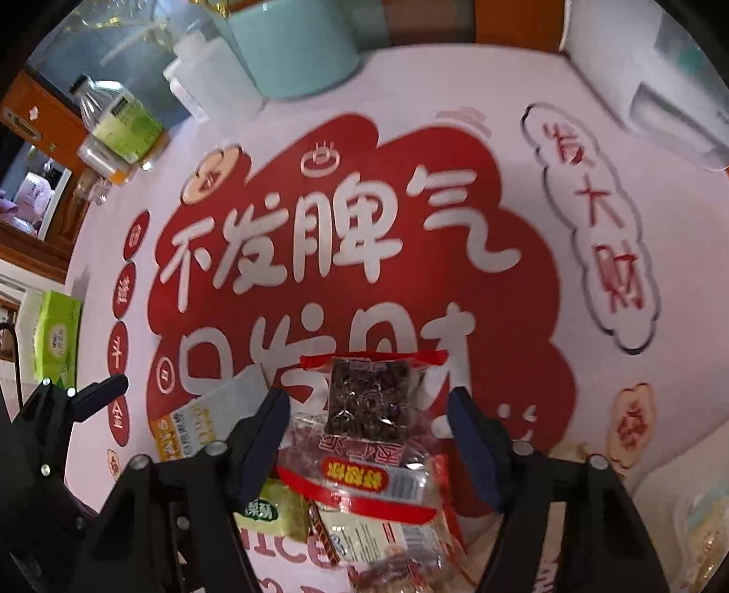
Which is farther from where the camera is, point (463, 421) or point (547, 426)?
point (547, 426)

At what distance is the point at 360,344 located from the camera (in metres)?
0.16

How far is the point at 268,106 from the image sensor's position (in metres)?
0.25

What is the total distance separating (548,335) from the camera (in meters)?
0.14

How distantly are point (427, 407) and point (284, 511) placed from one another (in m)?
0.10

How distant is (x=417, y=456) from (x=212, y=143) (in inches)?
13.66

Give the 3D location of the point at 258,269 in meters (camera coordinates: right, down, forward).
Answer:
(-0.074, -0.019, 0.189)

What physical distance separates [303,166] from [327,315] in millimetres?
125

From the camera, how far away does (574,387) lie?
0.12m

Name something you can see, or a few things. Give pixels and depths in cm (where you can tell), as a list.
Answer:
- red-and-pink printed table cover [461, 284]: 15.6 cm
- teal canister [293, 46]
- white appliance [670, 88]
- green-labelled bottle [121, 121]
- pale tray [693, 508]
- green packet [274, 508]: 12.5 cm

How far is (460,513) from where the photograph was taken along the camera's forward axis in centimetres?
11.9

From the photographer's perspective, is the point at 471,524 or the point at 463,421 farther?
the point at 471,524

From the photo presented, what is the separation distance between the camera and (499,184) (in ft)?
0.55

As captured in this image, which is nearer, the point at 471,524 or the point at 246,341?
the point at 471,524

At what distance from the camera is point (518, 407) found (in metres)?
0.13

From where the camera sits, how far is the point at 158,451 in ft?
0.49

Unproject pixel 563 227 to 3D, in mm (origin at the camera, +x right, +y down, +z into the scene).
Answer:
(130, -48, 150)

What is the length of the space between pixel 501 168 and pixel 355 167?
0.11 m
